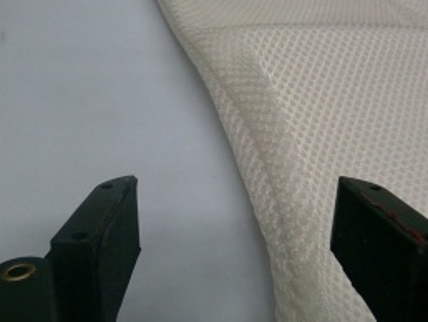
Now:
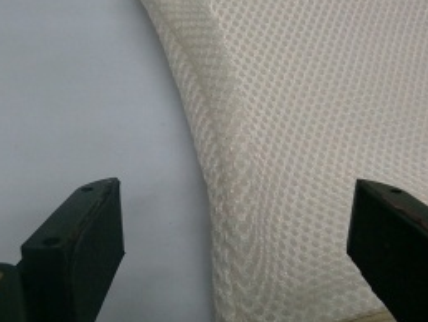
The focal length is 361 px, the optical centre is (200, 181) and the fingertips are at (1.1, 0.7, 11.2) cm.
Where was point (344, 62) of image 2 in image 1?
[390, 117]
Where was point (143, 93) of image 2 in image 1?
[196, 146]
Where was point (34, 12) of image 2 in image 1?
[86, 65]
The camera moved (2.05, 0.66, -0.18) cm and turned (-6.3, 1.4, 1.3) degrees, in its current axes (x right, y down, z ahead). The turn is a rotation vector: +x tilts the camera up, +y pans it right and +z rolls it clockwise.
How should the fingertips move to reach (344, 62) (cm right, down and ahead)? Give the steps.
Same point in image 1: (390, 117)
Lens distortion: small
Without the rotation = (390, 117) rotated by (6.3, -1.4, -1.3) degrees = (382, 72)
Parallax in x = 382 - 344 = 38 px
Pixels from centre = 382 - 200 = 182 px
Depth = (focal length * move right - pixels from centre * move ahead) / parallax = (361 * 2.05 - 182 * (-0.18)) / 38 = (740.05 - (-32.76)) / 38 = 772.81 / 38 = 20.3 cm
Right of the camera = (x - centre x) * depth / focal length = (344 - 200) * 20.3 / 361 = 8.1 cm
Down from the camera = (y - centre y) * depth / focal length = (62 - 181) * 20.3 / 361 = -6.7 cm
From the fingertips = (right, down, depth) - fingertips = (8.1, -6.7, 20.3) - (1.1, 0.7, 11.2) = (7.0, -7.4, 9.1) cm
Between the fingers? no
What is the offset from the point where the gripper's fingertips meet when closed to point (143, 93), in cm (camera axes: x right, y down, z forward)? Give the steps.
Same point in image 1: (196, 146)
Lens distortion: small
Without the rotation = (196, 146) rotated by (6.3, -1.4, -1.3) degrees = (186, 106)
Parallax in x = 186 - 143 = 43 px
Pixels from centre = 186 - 200 = -14 px
Depth = (focal length * move right - pixels from centre * move ahead) / parallax = (361 * 2.05 - (-14) * (-0.18)) / 43 = (740.05 - 2.52) / 43 = 737.53 / 43 = 17.2 cm
Right of the camera = (x - centre x) * depth / focal length = (143 - 200) * 17.2 / 361 = -2.7 cm
Down from the camera = (y - centre y) * depth / focal length = (93 - 181) * 17.2 / 361 = -4.2 cm
From the fingertips = (right, down, depth) - fingertips = (-2.7, -4.2, 17.2) - (1.1, 0.7, 11.2) = (-3.8, -4.9, 6.0) cm
Between the fingers? no
